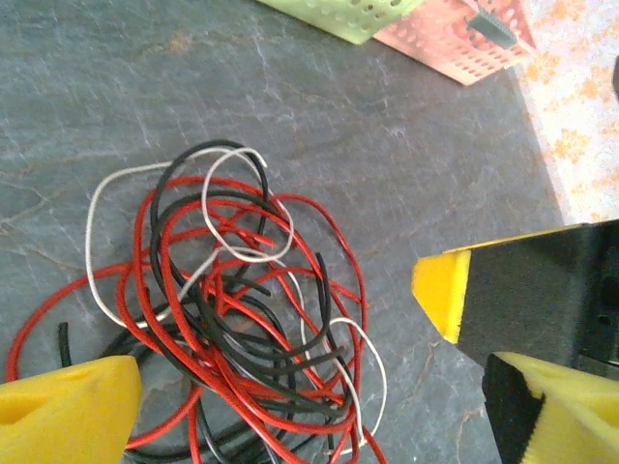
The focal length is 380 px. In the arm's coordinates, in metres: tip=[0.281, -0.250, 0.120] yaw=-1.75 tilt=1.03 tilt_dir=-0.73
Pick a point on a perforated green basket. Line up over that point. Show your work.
Perforated green basket: pixel (353, 19)
Spot straight below the gripper: (205, 375)
Gap right in the image ≈ 0.110 m
Gap up in the image ≈ 0.273 m
Image right, in the arm's axes = (cos(yaw), sin(yaw)) = (cos(-1.75), sin(-1.75)) = (-0.178, -0.984)
Image up, in the arm's axes = (-sin(yaw), cos(yaw)) = (0.984, -0.178)
Move = gap right × image right + gap up × image up = 0.110 × (-0.178, -0.984) + 0.273 × (0.984, -0.178) = (0.249, -0.157) m
New position = tip + move = (0.281, -0.250) + (0.249, -0.157) = (0.530, -0.407) m
Length of the move = √(0.249² + (-0.157)²) = 0.294 m
Already lined up (within 0.02 m)? 0.294 ≥ 0.02, so no
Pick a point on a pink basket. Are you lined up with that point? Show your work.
Pink basket: pixel (435, 34)
Spot straight below the gripper: (205, 375)
Gap right in the image ≈ 0.206 m
Gap up in the image ≈ 0.309 m
Image right, in the arm's axes = (cos(yaw), sin(yaw)) = (cos(-1.75), sin(-1.75)) = (-0.178, -0.984)
Image up, in the arm's axes = (-sin(yaw), cos(yaw)) = (0.984, -0.178)
Move = gap right × image right + gap up × image up = 0.206 × (-0.178, -0.984) + 0.309 × (0.984, -0.178) = (0.267, -0.258) m
New position = tip + move = (0.281, -0.250) + (0.267, -0.258) = (0.548, -0.508) m
Length of the move = √(0.267² + (-0.258)²) = 0.371 m
Lined up (within 0.02 m)? 0.371 ≥ 0.02, so no
